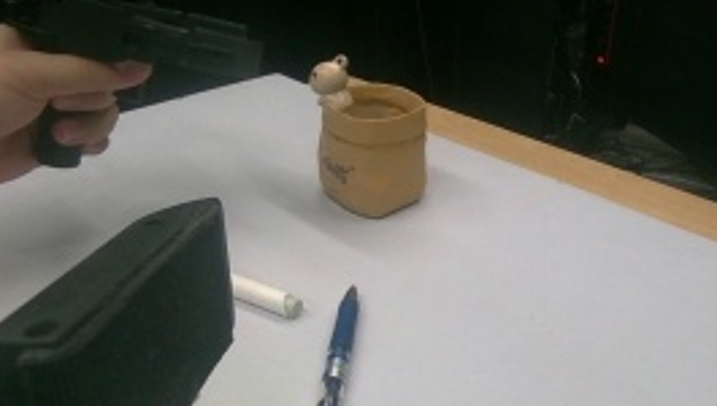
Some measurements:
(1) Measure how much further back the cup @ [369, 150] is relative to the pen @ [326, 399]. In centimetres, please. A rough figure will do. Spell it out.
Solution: thirteen centimetres
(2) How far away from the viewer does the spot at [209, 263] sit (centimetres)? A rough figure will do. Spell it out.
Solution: nine centimetres
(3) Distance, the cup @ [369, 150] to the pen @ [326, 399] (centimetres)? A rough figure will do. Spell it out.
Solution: eighteen centimetres
